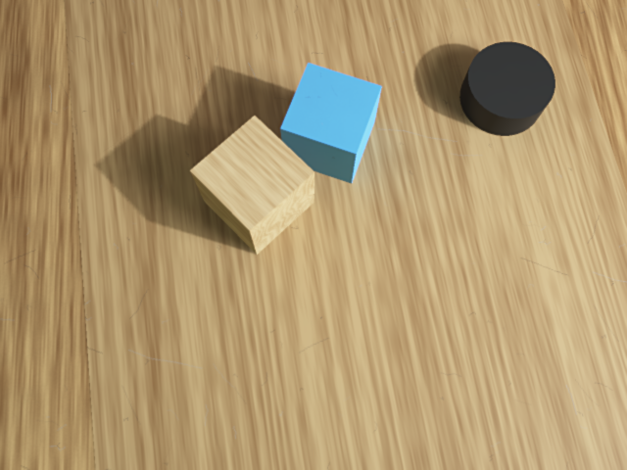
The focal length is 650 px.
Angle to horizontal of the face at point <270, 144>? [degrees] 0
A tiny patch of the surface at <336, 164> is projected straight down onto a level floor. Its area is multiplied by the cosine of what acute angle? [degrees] 90
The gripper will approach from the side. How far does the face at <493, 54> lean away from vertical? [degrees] 90
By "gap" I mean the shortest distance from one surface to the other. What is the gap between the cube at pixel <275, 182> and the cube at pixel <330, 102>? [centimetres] 0.5
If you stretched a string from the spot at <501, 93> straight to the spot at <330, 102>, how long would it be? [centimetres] 9.6
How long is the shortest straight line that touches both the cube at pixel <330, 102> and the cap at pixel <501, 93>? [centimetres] 5.1
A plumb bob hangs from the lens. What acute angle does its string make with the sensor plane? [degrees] 73
